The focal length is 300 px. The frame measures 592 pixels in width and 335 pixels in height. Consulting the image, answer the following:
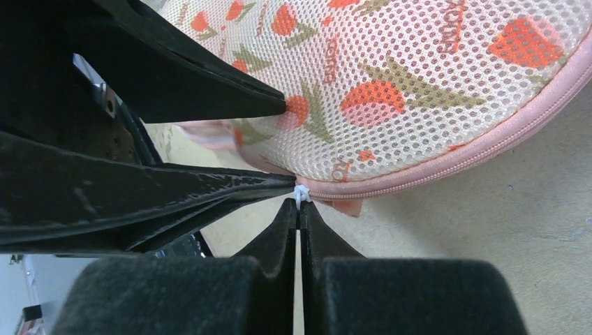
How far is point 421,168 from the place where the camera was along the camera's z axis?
4.18 inches

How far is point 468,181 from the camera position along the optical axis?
0.552ft

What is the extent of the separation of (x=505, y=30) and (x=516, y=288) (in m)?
0.127

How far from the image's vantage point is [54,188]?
6.6cm

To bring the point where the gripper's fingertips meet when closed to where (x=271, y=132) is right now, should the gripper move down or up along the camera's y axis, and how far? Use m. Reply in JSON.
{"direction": "up", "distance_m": 0.036}

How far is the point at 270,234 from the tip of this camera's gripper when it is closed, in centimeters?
5.4

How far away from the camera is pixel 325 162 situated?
127 millimetres

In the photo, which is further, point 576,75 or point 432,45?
point 432,45

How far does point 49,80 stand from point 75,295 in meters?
0.093

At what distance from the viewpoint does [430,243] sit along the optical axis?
17.9 cm

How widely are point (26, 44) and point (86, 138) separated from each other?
3.5cm

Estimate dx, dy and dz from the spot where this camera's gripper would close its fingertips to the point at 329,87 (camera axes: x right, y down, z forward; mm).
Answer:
(14, -54, -12)

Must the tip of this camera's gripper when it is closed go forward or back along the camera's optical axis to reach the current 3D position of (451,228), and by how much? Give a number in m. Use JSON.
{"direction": "forward", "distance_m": 0.023}

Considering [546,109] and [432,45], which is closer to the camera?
[546,109]

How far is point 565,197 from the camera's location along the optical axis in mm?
143

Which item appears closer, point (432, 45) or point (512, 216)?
point (432, 45)

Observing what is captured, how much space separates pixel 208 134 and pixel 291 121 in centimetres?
5.4

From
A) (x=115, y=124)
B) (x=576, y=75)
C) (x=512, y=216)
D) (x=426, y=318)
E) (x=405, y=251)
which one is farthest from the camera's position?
(x=405, y=251)

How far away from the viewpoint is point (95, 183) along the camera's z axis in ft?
0.250

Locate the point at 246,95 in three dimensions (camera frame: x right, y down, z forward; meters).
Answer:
(-0.025, -0.035, 0.138)

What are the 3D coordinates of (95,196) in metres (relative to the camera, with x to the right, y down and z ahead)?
(-0.052, 0.006, 0.075)

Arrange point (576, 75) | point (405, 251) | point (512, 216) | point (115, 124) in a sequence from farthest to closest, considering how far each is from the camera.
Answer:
point (405, 251), point (512, 216), point (115, 124), point (576, 75)

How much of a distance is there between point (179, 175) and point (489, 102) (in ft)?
0.346

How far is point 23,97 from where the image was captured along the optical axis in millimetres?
83

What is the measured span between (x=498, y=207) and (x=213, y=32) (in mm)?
201

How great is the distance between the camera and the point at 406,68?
118 millimetres

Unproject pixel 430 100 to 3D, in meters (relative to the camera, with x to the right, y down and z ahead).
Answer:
(0.048, -0.026, 0.111)
